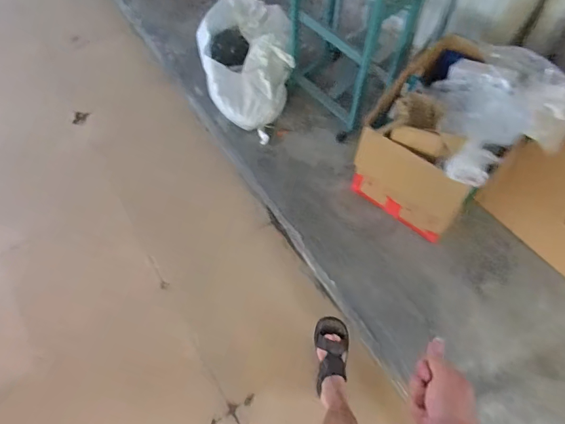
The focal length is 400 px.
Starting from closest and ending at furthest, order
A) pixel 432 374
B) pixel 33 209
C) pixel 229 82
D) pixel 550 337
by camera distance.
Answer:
pixel 432 374 → pixel 550 337 → pixel 229 82 → pixel 33 209

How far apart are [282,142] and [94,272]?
1117mm

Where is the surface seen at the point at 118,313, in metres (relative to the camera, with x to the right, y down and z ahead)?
(-0.795, 0.490, 1.957)

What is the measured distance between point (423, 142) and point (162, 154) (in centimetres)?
145.4

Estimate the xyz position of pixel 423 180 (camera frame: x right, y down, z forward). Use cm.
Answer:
(53.6, -12.2, 148.7)

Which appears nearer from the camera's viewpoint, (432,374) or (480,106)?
(432,374)

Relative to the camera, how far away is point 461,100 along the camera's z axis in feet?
4.622

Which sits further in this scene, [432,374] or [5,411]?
[5,411]

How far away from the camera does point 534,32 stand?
5.254 ft

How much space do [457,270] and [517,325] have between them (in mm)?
250

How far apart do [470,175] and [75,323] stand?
180.9 cm

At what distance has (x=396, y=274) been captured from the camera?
1482 millimetres

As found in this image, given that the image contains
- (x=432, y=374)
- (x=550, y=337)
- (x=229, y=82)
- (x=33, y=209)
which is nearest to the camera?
(x=432, y=374)

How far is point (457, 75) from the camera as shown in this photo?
1325 mm

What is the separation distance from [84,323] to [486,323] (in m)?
1.729

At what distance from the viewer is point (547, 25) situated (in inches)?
60.58

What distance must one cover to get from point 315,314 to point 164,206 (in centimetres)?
105.4

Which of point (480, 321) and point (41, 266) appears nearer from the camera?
point (480, 321)

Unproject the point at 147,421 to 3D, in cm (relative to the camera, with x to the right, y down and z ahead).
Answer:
(-59.2, 91.5, 179.2)

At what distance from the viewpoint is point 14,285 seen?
6.030 feet

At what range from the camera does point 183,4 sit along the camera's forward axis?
2.350 meters

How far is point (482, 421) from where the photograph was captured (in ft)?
4.039

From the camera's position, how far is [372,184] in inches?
61.63
